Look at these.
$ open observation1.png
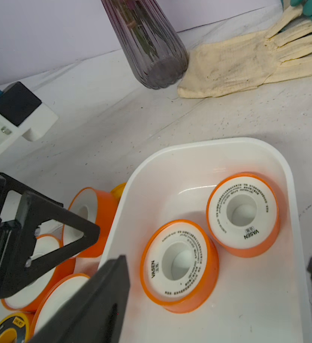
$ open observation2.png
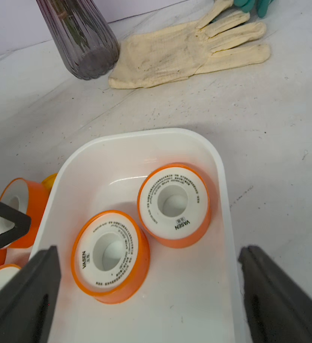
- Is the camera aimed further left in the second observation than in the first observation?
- no
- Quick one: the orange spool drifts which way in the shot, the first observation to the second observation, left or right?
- left
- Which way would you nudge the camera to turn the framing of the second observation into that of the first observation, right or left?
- left
